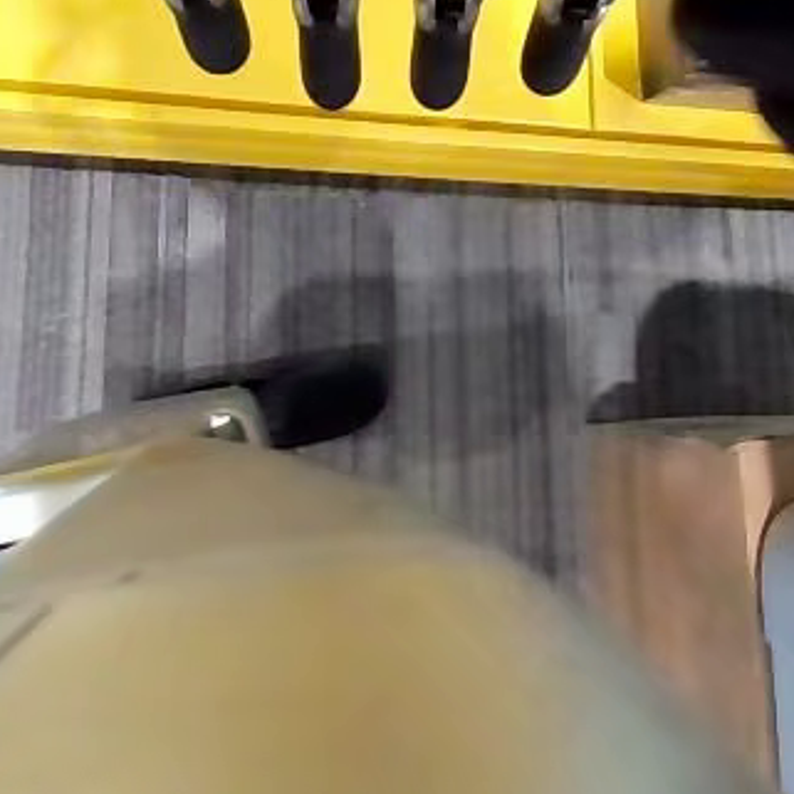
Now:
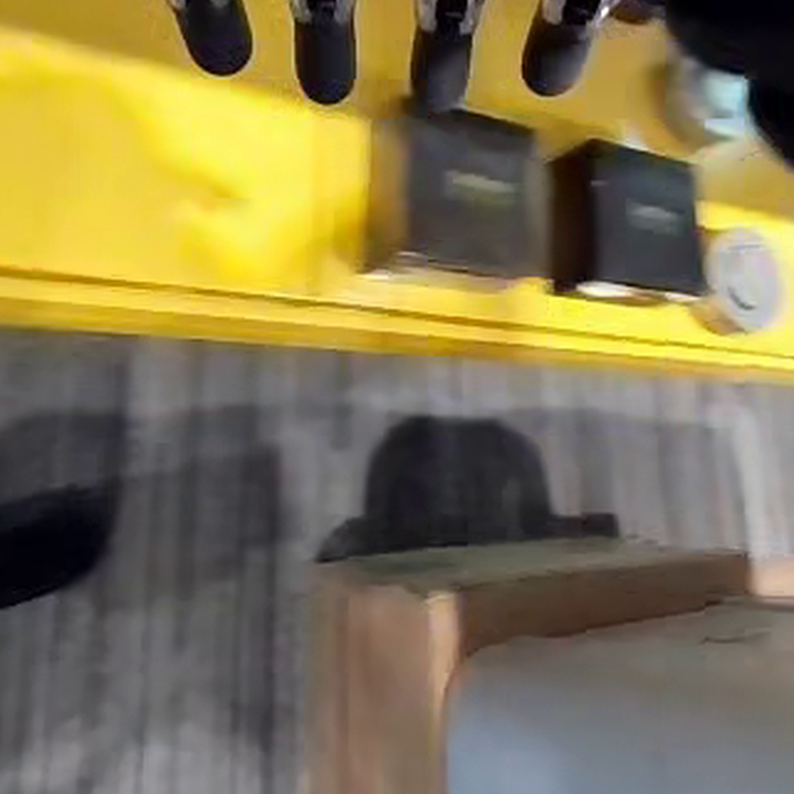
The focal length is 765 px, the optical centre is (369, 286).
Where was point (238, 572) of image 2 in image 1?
[513, 429]
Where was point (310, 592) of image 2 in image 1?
[586, 449]
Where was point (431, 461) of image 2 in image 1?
[707, 326]
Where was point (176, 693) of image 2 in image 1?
[463, 534]
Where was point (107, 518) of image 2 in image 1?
[389, 372]
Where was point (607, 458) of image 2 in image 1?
out of view
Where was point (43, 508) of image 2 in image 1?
[334, 361]
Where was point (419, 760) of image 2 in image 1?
[726, 604]
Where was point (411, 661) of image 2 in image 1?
[713, 510]
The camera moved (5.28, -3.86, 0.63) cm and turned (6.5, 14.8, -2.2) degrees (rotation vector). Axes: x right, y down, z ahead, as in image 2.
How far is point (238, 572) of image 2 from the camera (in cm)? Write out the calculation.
Same point in image 1: (513, 429)
Lens distortion: small
With the camera's turn undone = (513, 429) rotated by (-6.5, -14.8, 2.2) degrees = (307, 521)
Disparity in x = 307 - 238 = 69 px
Pixels from centre = 307 - 369 = -62 px
Depth = (focal length * move right - pixels from centre * move ahead) / disparity = (765 * 5.28 - (-62) * 0.63) / 69 = (4039.2 - (-39.06)) / 69 = 4078.26 / 69 = 59.1 cm
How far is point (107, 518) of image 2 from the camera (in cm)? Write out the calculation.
Same point in image 1: (389, 372)
Lens distortion: small
With the camera's turn undone = (389, 372) rotated by (-6.5, -14.8, 2.2) degrees = (181, 462)
Disparity in x = 181 - 107 = 74 px
Pixels from centre = 181 - 369 = -188 px
Depth = (focal length * move right - pixels from centre * move ahead) / disparity = (765 * 5.28 - (-188) * 0.63) / 74 = (4039.2 - (-118.44)) / 74 = 4157.64 / 74 = 56.2 cm
